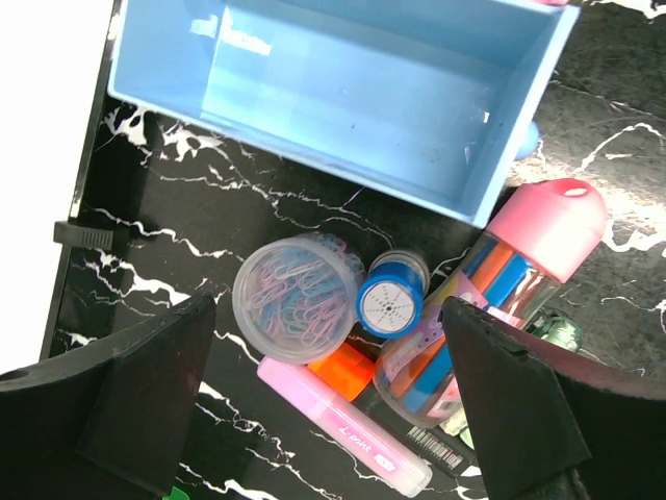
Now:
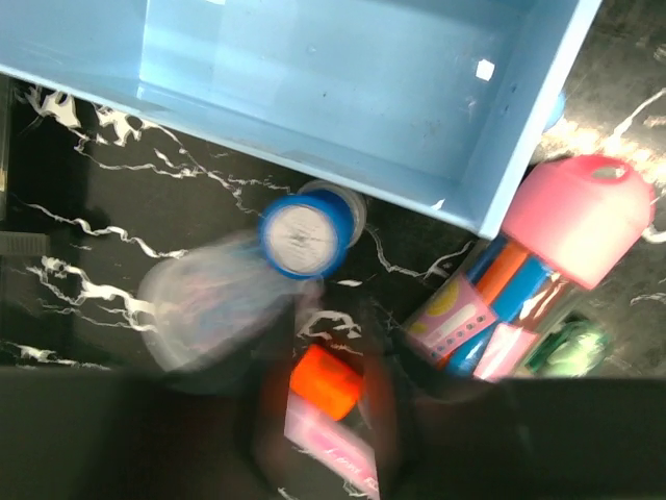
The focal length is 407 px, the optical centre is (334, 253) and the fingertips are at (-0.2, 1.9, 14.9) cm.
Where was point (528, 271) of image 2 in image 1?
[512, 266]
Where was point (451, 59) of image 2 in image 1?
[453, 103]
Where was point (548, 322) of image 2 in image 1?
[531, 309]
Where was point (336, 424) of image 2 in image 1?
[349, 405]
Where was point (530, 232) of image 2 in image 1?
[513, 234]
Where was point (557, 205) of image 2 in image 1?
[534, 214]
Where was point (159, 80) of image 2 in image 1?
[218, 110]
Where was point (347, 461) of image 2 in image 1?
[358, 439]
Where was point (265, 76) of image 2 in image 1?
[304, 111]
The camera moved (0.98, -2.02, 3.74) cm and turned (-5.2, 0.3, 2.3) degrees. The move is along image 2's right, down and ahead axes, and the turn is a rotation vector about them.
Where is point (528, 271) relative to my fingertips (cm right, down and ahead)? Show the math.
Same point in image 1: (512, 266)
Lens distortion: small
Corrected for the turn = (512, 266) rotated by (5.2, -0.3, -2.3) degrees = (509, 222)
Parallax in y = 222 − 271 = -49 px
Pixels from centre = 222 − 253 = -31 px
Depth = (focal length × move down − pixels from centre × move ahead) / parallax = (407 × (-2.02) − (-31) × 3.74) / (-49) = (-822.14 − (-115.94)) / (-49) = -706.2 / (-49) = 14.4 cm
Right of the camera = (x − centre x) × depth / focal length = (528 − 334) × 14.4 / 407 = 6.9 cm
Down from the camera = (y − centre y) × depth / focal length = (271 − 253) × 14.4 / 407 = 0.6 cm
From the fingertips = (right, down, depth) − fingertips = (6.9, 0.6, 14.4) − (-0.2, 1.9, 14.9) = (7.1, -1.3, -0.5) cm
Is that point where the fingertips would close? no
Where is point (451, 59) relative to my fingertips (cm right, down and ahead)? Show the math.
Same point in image 1: (453, 103)
Lens distortion: small
Corrected for the turn = (453, 103) rotated by (5.2, -0.3, -2.3) degrees = (448, 55)
Parallax in y = 55 − 59 = -4 px, too small to triangulate
Depth by eye ≈ 16.1 cm
Right of the camera = (x − centre x) × depth / focal length = (451 − 334) × 16.1 / 407 = 4.6 cm
Down from the camera = (y − centre y) × depth / focal length = (59 − 253) × 16.1 / 407 = -7.7 cm
From the fingertips = (right, down, depth) − fingertips = (4.6, -7.7, 16.1) − (-0.2, 1.9, 14.9) = (4.8, -9.6, 1.2) cm
Is that point where the fingertips would close? no
